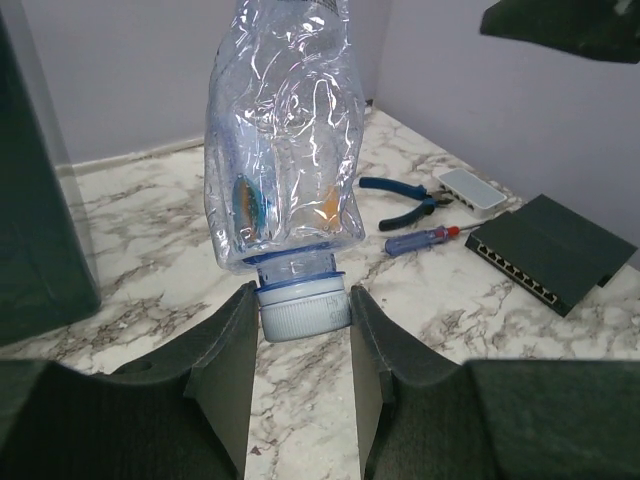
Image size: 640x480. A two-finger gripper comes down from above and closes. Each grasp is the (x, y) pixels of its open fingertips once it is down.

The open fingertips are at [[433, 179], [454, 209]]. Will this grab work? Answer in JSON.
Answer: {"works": true}

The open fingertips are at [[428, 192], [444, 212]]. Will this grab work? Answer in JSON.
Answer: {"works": true}

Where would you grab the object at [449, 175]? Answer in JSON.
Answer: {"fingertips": [[429, 181], [447, 210]]}

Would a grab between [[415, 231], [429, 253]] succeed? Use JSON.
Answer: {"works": true}

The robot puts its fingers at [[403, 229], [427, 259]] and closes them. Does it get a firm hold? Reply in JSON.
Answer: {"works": true}

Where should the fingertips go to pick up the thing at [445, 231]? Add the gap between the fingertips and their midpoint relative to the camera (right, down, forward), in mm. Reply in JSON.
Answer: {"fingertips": [[413, 226], [432, 259]], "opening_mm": 68, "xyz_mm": [143, -4, 562]}

